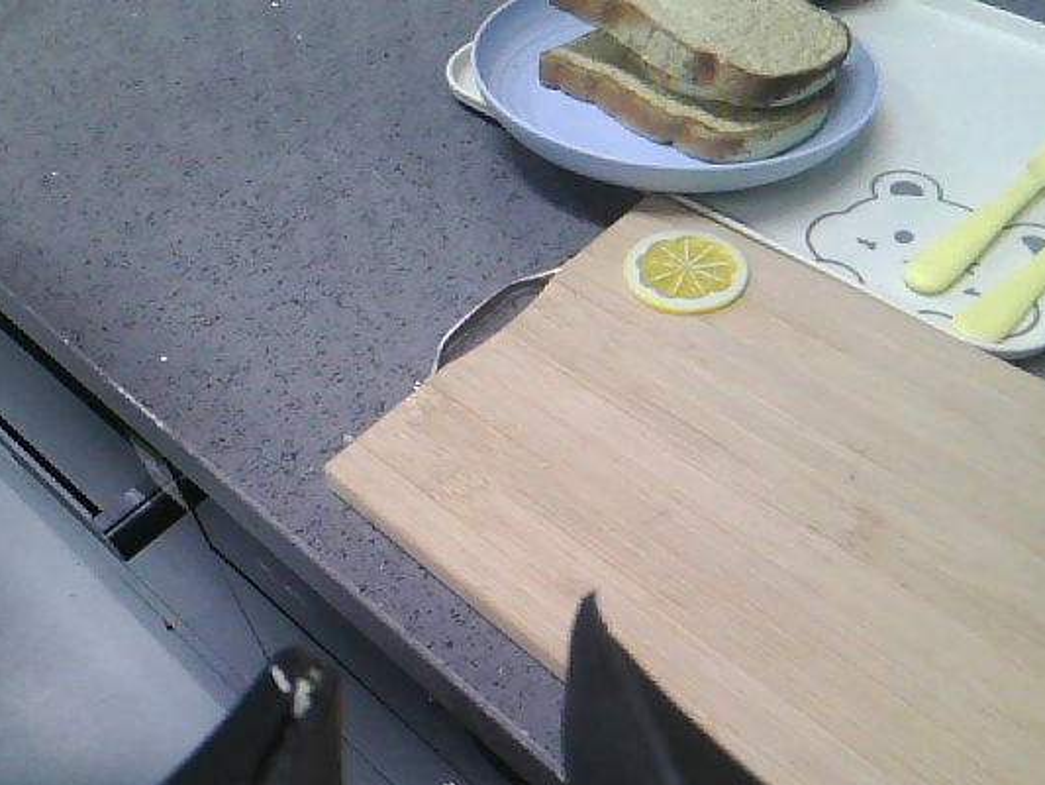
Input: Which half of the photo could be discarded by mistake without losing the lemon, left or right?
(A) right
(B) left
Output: (B) left
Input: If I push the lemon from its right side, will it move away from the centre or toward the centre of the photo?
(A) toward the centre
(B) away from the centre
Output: (A) toward the centre
